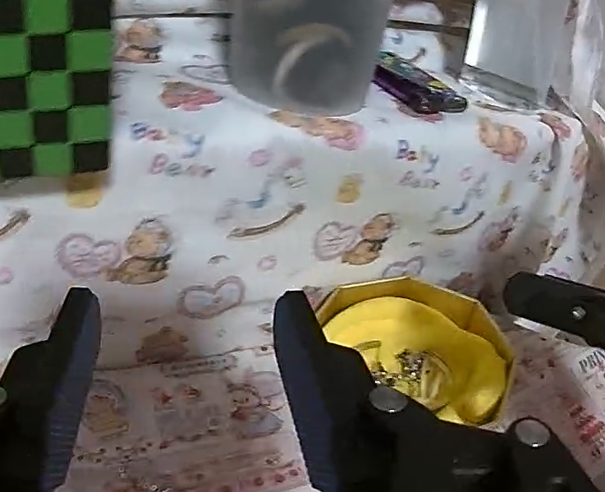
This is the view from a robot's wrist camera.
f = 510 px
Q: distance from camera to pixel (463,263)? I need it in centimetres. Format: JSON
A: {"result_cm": 34.1}
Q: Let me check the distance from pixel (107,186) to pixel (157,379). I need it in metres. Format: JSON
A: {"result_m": 0.120}
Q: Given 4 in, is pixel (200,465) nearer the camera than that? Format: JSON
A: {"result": false}
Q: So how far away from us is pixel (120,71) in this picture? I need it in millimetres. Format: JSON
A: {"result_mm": 239}
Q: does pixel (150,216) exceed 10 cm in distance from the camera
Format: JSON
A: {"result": true}
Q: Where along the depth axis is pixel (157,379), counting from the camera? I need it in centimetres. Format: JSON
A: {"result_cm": 26.1}
